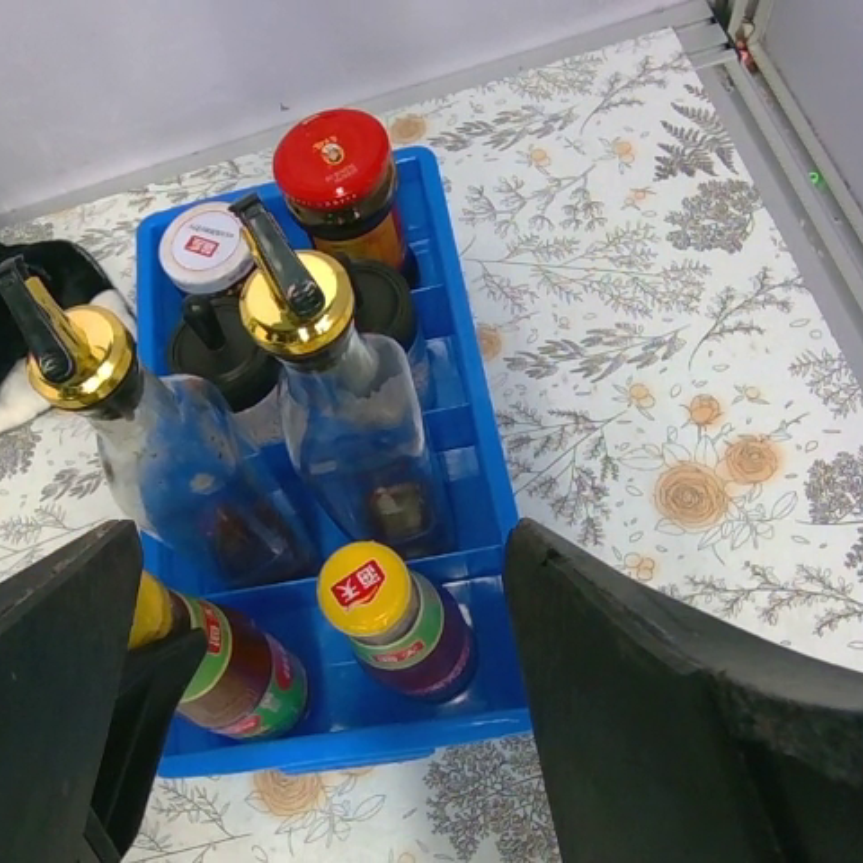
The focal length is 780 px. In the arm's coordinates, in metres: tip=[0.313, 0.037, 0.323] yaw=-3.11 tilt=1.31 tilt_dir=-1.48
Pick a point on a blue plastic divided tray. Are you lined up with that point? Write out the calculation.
Blue plastic divided tray: at (396, 732)
Where the gripper would land if lowered vertically: (440, 686)
Offset right in the picture ≈ -0.022 m
Offset up in the picture ≈ -0.019 m
Picture right, in the arm's axes = (cos(yaw), sin(yaw)) = (cos(-3.11), sin(-3.11)) = (-1.000, -0.032)
Picture up, in the arm's axes = (-sin(yaw), cos(yaw)) = (0.032, -1.000)
Move = offset right × picture right + offset up × picture up = -0.022 × (-1.000, -0.032) + (-0.019) × (0.032, -1.000) = (0.021, 0.020) m
New position = tip + move = (0.313, 0.037) + (0.021, 0.020) = (0.334, 0.057) m
Length of the move = √(0.021² + 0.020²) = 0.029 m
Lined up (within 0.02 m)? 0.029 ≥ 0.02, so no
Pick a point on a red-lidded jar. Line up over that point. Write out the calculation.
Red-lidded jar: at (333, 157)
Where the gripper would land if lowered vertically: (440, 686)
Offset right in the picture ≈ -0.034 m
Offset up in the picture ≈ 0.270 m
Picture right, in the arm's axes = (cos(yaw), sin(yaw)) = (cos(-3.11), sin(-3.11)) = (-1.000, -0.032)
Picture up, in the arm's axes = (-sin(yaw), cos(yaw)) = (0.032, -1.000)
Move = offset right × picture right + offset up × picture up = -0.034 × (-1.000, -0.032) + 0.270 × (0.032, -1.000) = (0.043, -0.269) m
New position = tip + move = (0.313, 0.037) + (0.043, -0.269) = (0.356, -0.232) m
Length of the move = √(0.043² + (-0.269)²) = 0.272 m
Already lined up (within 0.02 m)? 0.272 ≥ 0.02, so no
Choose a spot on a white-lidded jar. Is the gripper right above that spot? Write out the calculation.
White-lidded jar: at (205, 252)
Where the gripper would land if lowered vertically: (440, 686)
Offset right in the picture ≈ -0.122 m
Offset up in the picture ≈ 0.252 m
Picture right, in the arm's axes = (cos(yaw), sin(yaw)) = (cos(-3.11), sin(-3.11)) = (-1.000, -0.032)
Picture up, in the arm's axes = (-sin(yaw), cos(yaw)) = (0.032, -1.000)
Move = offset right × picture right + offset up × picture up = -0.122 × (-1.000, -0.032) + 0.252 × (0.032, -1.000) = (0.130, -0.248) m
New position = tip + move = (0.313, 0.037) + (0.130, -0.248) = (0.443, -0.211) m
Length of the move = √(0.130² + (-0.248)²) = 0.280 m
Lined up (within 0.02 m)? 0.280 ≥ 0.02, so no
